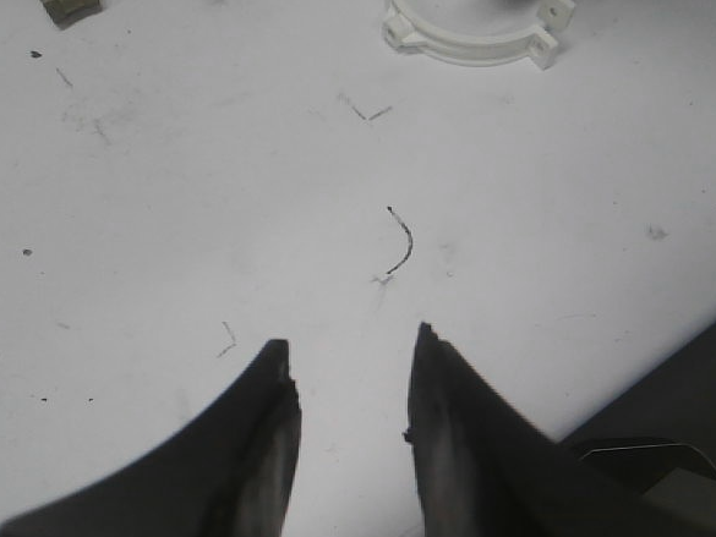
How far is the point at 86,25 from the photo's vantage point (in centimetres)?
40.3

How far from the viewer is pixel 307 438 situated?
297mm

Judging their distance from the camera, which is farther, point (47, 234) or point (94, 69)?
point (94, 69)

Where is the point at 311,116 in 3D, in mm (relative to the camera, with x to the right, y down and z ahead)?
(-29, -94, 370)

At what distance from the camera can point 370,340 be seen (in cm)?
31.5

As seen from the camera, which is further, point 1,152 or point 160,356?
point 1,152

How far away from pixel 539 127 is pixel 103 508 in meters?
0.345

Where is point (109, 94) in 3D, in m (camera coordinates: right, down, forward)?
(-0.158, -0.111, 0.381)

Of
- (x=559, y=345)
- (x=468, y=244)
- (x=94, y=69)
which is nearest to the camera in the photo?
(x=559, y=345)

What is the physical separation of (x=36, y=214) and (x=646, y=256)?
1.130 ft

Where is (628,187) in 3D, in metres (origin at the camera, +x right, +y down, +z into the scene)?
(0.155, -0.046, 0.344)

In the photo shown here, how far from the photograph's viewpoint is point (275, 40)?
39.4 cm

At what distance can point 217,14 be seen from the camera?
0.404 meters

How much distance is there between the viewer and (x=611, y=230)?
13.15 inches

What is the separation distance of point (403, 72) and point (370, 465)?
0.780 feet

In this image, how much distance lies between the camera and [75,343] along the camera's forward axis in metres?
0.320

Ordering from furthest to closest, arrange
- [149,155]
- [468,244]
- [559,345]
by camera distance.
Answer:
1. [149,155]
2. [468,244]
3. [559,345]

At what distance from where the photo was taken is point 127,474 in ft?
0.241

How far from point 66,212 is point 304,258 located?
0.466ft

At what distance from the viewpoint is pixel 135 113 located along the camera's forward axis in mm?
375

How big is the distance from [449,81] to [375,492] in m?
0.246

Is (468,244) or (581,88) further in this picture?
(581,88)

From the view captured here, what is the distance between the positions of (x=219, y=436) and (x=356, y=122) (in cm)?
30.6
